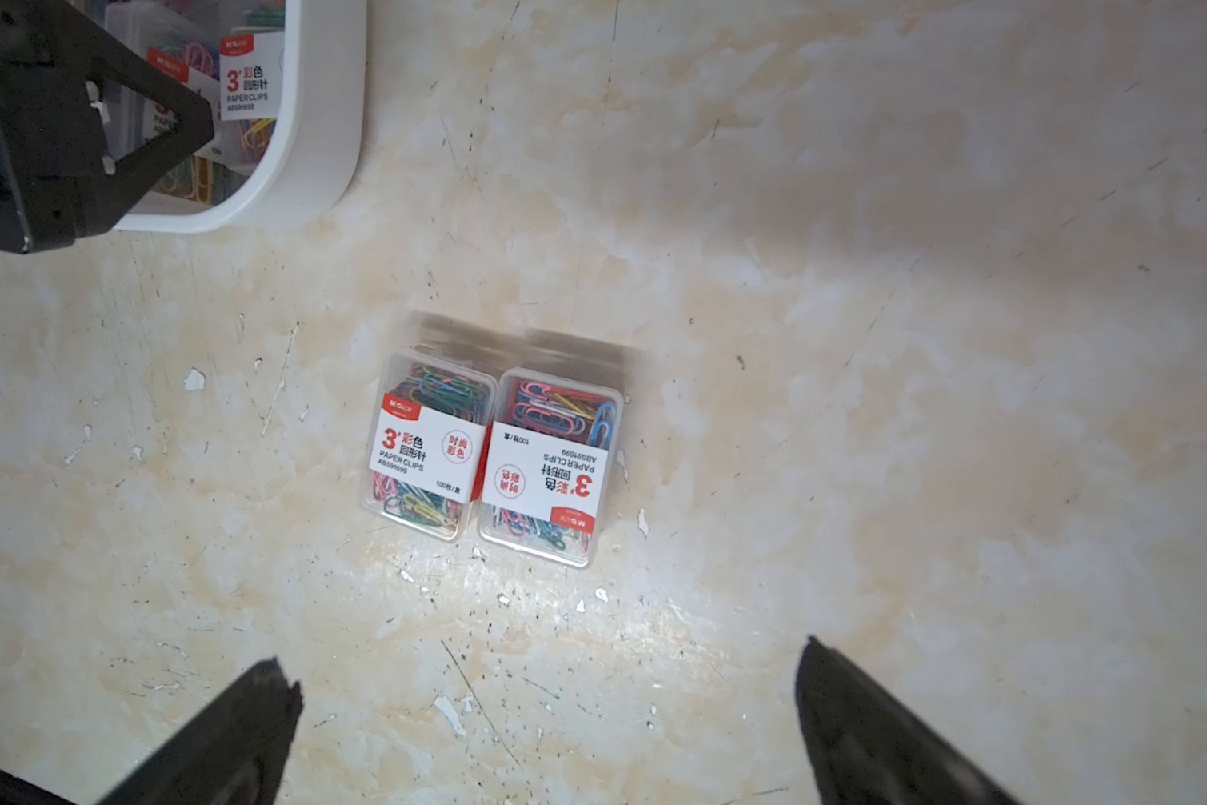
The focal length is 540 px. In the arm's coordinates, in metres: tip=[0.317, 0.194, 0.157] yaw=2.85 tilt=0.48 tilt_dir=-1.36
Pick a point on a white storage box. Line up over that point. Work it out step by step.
White storage box: pixel (298, 182)
Where the gripper would land: (627, 489)
Offset right in the image ≈ -0.124 m
Offset up in the image ≈ 0.116 m
Image right, in the arm's axes = (cos(yaw), sin(yaw)) = (cos(2.85), sin(2.85)) = (-0.958, 0.287)
Image up, in the arm's axes = (-sin(yaw), cos(yaw)) = (-0.287, -0.958)
Move = offset right * image right + offset up * image up = -0.124 * (-0.958, 0.287) + 0.116 * (-0.287, -0.958) = (0.085, -0.147) m
Goal = tip + move = (0.317, 0.194) + (0.085, -0.147) = (0.402, 0.047) m
Length of the move = sqrt(0.085^2 + (-0.147)^2) = 0.170 m
Lined up before moving (within 0.02 m)? 0.170 >= 0.02, so no
